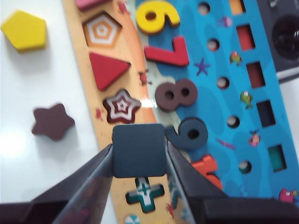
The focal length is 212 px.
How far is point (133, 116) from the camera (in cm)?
19.8
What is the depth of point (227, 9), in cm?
20.2
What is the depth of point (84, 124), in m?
0.195
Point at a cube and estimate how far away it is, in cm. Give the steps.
Position in the image: (139, 150)
Endpoints: (138, 124), (140, 177)
Size in the image = sqrt((140 - 138)**2 + (177 - 124)**2) = 53 px
True size ~ 3.1 cm
Distance = focal length * true size / size in the image = 212 * 3.1 / 53 = 12.4 cm
